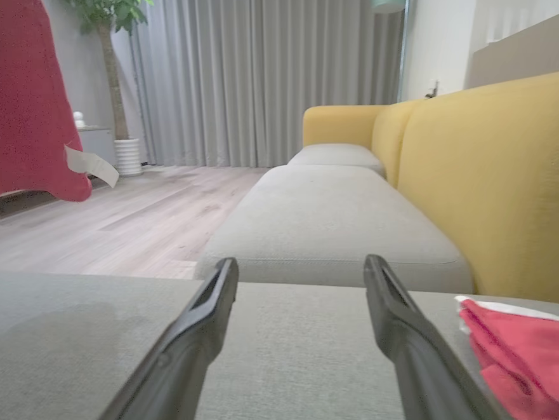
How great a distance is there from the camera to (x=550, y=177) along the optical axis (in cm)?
45.6

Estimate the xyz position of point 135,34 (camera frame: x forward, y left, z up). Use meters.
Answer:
(3.692, 1.584, 1.925)

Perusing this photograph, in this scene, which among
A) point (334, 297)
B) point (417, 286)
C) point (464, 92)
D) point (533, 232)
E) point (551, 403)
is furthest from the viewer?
point (464, 92)

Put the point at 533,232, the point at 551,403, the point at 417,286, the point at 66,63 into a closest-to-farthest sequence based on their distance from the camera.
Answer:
the point at 551,403 → the point at 533,232 → the point at 417,286 → the point at 66,63

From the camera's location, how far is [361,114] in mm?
2670

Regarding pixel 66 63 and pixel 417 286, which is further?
pixel 66 63

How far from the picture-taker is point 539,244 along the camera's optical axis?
477mm

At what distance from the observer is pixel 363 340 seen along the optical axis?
30.2 centimetres

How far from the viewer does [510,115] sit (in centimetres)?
57.1

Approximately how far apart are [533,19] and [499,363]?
1.796 m

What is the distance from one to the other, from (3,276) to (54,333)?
0.246 metres

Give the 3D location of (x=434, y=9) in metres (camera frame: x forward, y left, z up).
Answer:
(2.165, -1.054, 1.355)

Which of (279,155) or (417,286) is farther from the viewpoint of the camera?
(279,155)

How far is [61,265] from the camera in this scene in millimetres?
1355

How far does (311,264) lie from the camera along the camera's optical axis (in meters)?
0.605

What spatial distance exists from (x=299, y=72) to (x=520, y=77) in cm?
268.0

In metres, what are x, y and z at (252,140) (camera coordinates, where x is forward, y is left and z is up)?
(3.761, 0.312, 0.803)

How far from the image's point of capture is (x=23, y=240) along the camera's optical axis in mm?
1652

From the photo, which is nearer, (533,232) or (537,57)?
(533,232)

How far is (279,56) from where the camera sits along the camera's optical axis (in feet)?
11.442

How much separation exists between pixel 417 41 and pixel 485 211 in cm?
253.7

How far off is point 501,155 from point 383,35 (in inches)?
127.10

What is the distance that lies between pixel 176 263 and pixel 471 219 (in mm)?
1123
